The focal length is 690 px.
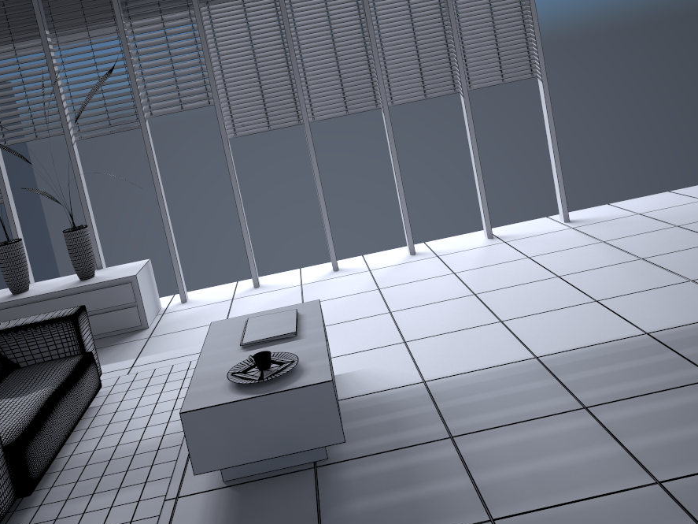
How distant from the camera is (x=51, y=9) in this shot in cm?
585

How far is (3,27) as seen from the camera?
567cm

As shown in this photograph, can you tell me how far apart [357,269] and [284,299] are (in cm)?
78

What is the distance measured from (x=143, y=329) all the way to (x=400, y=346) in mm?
2398

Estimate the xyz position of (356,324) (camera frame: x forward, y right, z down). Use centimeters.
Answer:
(479, 5, 42)

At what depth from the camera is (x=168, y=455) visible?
11.4 ft

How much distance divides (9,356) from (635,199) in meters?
5.52

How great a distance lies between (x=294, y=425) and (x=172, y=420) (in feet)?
3.70

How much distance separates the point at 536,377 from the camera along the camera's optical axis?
3533mm

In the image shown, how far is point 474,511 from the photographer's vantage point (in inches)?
103

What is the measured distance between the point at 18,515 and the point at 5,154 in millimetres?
15437

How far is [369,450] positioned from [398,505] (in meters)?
0.45

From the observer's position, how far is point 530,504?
259cm

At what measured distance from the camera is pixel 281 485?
9.92ft

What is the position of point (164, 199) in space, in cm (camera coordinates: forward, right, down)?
(602, -162, -54)

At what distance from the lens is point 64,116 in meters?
5.76

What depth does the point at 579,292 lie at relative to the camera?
455cm

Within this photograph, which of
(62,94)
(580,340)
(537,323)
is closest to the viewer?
(580,340)

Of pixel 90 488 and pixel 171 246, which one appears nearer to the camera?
pixel 90 488

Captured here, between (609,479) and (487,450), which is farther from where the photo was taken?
(487,450)

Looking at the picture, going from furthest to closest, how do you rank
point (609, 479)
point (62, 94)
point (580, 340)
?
point (62, 94) → point (580, 340) → point (609, 479)

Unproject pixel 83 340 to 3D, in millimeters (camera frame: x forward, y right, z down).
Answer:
(4312, -1638, 476)

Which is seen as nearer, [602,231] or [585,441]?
[585,441]
